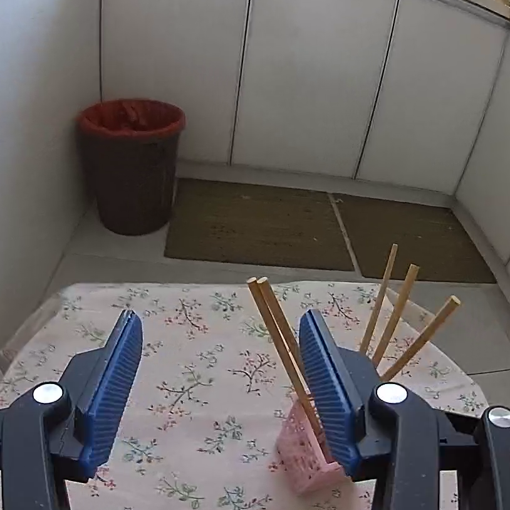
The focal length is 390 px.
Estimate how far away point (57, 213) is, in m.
0.860
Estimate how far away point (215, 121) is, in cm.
110.2
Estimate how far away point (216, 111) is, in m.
1.081
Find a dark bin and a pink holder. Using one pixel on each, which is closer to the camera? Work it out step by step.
Dark bin: at (128, 141), depth: about 82.6 cm
Pink holder: at (309, 472), depth: about 27.4 cm
Depths: 27.4 < 82.6
Answer: pink holder
